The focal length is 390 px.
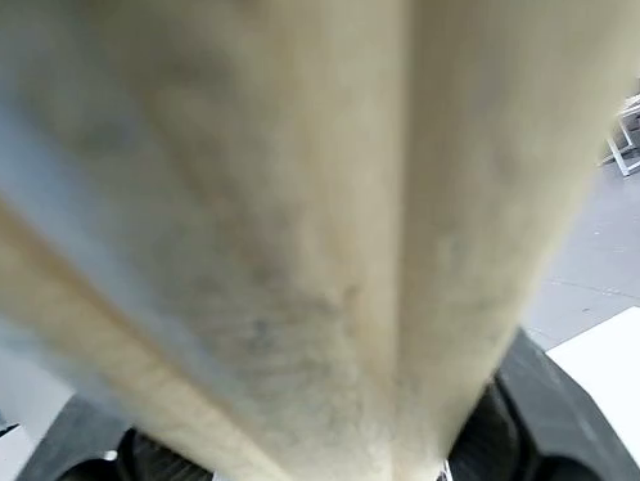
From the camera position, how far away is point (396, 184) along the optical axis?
40mm

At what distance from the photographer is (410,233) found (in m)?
0.041

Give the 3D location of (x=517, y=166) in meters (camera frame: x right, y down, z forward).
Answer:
(0.020, -0.007, 0.039)

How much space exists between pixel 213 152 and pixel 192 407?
0.100ft

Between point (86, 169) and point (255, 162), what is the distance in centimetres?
1.7

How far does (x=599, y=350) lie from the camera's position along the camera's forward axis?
60.8 cm

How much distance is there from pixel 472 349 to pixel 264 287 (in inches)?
1.01

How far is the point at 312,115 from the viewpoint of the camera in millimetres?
38

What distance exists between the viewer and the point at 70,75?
0.128 feet

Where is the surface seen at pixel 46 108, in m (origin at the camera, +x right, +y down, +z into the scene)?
(-0.027, -0.013, 0.040)

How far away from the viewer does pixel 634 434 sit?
0.435 metres

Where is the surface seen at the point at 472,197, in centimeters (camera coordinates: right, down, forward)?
(1.6, -0.4, 4.0)

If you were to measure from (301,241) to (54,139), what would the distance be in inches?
1.03

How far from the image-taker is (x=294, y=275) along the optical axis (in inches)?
1.61

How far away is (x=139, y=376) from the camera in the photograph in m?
0.044

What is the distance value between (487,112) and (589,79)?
0.010 metres

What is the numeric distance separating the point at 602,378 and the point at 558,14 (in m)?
0.676

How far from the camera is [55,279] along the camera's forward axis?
42 millimetres
